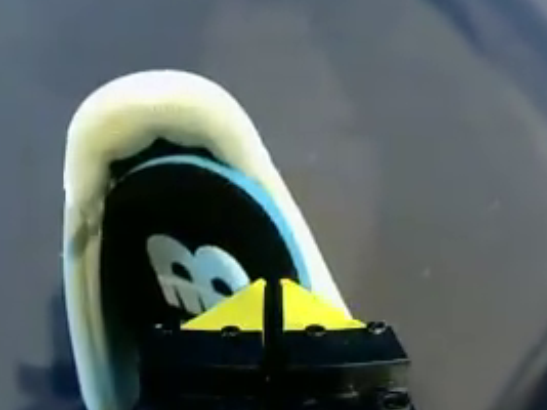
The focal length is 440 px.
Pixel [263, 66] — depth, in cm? approximately 23.1 centimetres
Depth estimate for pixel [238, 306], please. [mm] approximately 99 millimetres
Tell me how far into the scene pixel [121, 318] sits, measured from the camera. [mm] approximately 121 millimetres
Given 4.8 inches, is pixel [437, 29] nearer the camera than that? no
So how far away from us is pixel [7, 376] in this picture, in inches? approximately 6.6 inches
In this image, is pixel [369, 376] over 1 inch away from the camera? yes
